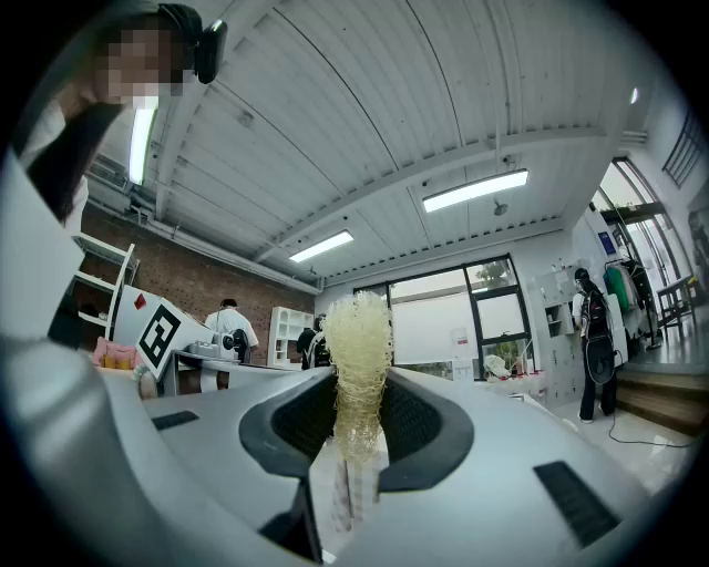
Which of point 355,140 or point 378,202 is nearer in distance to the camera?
point 355,140

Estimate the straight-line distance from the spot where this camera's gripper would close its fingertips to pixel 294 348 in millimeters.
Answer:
3749

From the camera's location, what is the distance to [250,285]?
3088 mm

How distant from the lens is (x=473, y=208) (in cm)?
211.0

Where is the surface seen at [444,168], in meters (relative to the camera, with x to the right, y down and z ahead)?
(0.888, -1.172, 1.388)

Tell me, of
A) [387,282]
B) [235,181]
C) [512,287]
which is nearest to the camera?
[235,181]

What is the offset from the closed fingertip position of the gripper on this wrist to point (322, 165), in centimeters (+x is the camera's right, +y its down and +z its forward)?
(-37.9, -137.5, 150.8)

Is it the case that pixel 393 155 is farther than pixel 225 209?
No

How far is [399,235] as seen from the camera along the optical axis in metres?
2.815

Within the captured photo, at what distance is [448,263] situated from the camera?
3.097 meters

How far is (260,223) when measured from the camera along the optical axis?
2378mm

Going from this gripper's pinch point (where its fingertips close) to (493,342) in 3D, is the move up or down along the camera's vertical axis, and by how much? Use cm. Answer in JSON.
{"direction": "down", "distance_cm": 100.0}

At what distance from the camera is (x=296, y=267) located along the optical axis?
3.758 metres

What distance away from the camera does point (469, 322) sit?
2770 mm

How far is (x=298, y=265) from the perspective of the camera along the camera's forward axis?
371.2 centimetres

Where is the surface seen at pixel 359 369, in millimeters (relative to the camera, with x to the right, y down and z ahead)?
(1, 43, 78)

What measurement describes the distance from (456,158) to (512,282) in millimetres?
2582

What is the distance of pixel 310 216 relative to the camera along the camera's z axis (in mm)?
2293

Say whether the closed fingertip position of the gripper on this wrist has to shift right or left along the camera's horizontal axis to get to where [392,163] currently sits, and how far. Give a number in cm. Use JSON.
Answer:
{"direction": "right", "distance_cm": 39.6}

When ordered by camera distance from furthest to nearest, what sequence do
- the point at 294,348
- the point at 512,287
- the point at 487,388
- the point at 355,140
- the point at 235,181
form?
the point at 294,348 > the point at 512,287 > the point at 487,388 > the point at 235,181 > the point at 355,140

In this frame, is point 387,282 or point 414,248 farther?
point 387,282

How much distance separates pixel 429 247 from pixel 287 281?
312.5 cm

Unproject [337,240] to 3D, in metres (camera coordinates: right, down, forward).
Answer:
(-0.286, -0.609, 2.310)

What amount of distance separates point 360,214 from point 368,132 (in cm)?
116.8

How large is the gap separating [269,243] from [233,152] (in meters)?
1.586

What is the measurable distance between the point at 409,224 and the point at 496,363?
2.786 metres

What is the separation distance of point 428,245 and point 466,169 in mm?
1661
